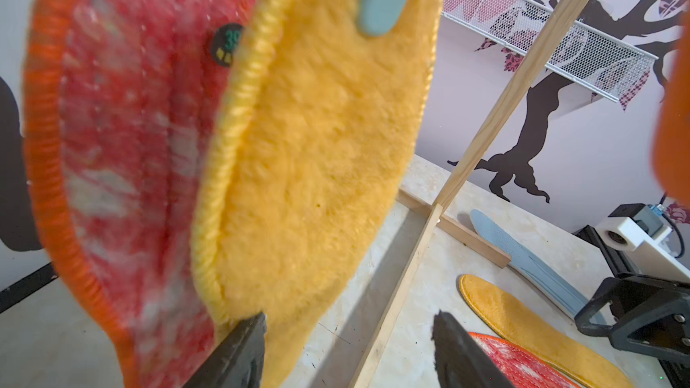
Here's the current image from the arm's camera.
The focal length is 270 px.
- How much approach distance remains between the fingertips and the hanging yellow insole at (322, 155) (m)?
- 0.023 meters
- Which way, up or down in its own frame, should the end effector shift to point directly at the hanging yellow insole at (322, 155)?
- up
